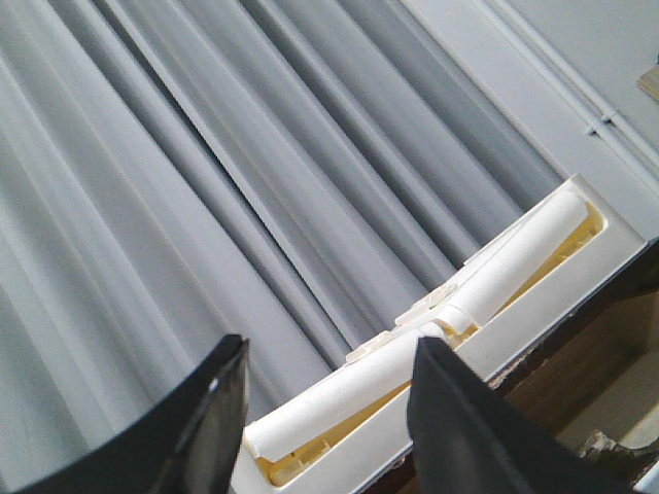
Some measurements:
Input: Check whether the distance from the camera to pixel [569, 392] is below 30 centimetres.
Output: Nope.
Input: For this image, determine the depth of pixel [231, 390]. I need it in cm.
Output: 9.7
Input: Distance of pixel [228, 87] from the lens? I need it in cm.
Output: 99.4
Input: Work out how far pixel [248, 119] is from the camera's viewpoint. I need it in cm.
Output: 98.6
Input: depth from camera for pixel [43, 177]
I need it in cm.
Output: 93.6
Input: Pixel [2, 65] is how far from the camera? I need it in cm.
Output: 95.8
Input: How far is pixel [248, 119] located from pixel [228, 87]? I need it in cm.
Output: 7.6
Input: Is distance camera to pixel [99, 319] smaller than 200 centimetres?
Output: Yep.
